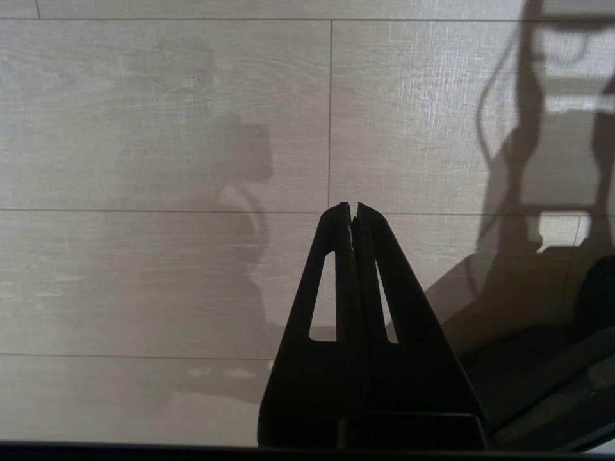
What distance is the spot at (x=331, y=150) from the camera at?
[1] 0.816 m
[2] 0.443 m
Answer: 2
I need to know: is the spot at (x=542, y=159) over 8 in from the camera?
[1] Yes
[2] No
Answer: 1
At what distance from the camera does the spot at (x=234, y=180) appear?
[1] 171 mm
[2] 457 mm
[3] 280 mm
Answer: 2
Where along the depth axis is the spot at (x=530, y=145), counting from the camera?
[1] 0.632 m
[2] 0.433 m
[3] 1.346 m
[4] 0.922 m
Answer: 2
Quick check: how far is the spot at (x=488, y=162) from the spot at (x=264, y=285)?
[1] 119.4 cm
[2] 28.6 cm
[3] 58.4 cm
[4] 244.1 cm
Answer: 2
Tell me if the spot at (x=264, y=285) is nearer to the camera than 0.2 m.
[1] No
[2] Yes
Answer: 1
